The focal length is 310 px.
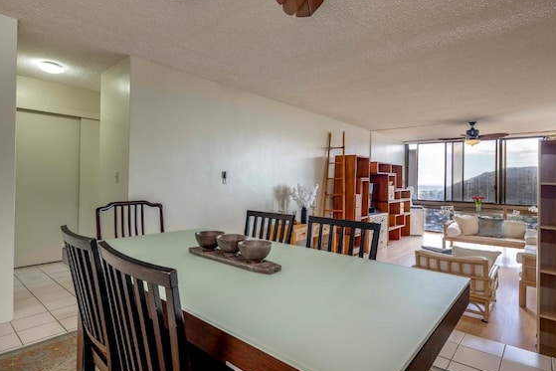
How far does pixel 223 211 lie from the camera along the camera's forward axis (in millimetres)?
3797

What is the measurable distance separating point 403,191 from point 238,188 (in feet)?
17.6

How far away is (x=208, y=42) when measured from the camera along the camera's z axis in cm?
261

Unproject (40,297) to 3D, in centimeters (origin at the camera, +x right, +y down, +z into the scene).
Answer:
(-226, 107, 294)

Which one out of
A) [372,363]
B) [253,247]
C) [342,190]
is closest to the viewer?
[372,363]

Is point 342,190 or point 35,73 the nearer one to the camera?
point 35,73

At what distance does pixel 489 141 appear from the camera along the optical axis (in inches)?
299

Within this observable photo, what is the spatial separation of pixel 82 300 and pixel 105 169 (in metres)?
2.42

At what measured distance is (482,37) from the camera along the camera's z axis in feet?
7.85

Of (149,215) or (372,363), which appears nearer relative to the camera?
(372,363)

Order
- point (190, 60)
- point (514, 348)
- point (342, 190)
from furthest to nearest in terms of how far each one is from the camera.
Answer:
point (342, 190) > point (190, 60) > point (514, 348)

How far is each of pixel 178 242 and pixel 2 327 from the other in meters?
1.69

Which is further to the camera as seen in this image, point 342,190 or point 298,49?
point 342,190

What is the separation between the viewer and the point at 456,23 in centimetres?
219

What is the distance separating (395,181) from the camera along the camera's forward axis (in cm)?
751

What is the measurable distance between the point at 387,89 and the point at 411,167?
5.69m

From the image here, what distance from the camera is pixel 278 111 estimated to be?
454cm

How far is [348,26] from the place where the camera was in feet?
7.43

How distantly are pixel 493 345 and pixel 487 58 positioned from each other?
2.45m

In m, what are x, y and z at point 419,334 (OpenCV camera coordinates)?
(0.36, 0.38, 0.79)

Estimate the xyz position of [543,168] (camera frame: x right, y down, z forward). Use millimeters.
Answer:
(2133, -137, 2429)

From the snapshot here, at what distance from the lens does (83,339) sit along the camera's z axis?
139cm

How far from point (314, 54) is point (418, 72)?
120 cm
